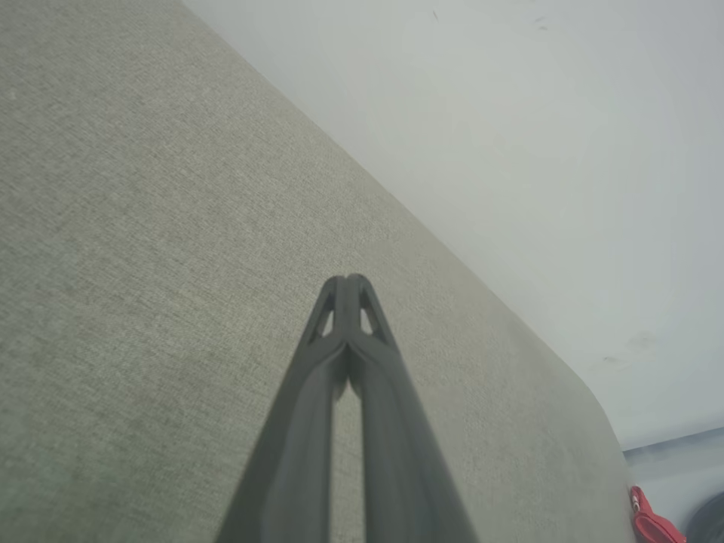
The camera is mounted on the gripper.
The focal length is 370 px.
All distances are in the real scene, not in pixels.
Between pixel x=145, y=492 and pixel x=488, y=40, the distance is fifty-nine centimetres.
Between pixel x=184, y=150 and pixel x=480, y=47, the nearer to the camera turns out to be pixel x=184, y=150.
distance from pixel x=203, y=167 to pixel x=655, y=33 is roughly fifty-nine centimetres
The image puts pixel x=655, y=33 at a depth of forty-six centimetres.
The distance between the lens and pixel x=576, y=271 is seventy-two centimetres.
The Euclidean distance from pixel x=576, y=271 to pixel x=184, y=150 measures seventy-three centimetres.
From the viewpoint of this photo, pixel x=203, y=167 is twenty-four centimetres away.
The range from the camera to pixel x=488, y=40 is forty-nine centimetres.
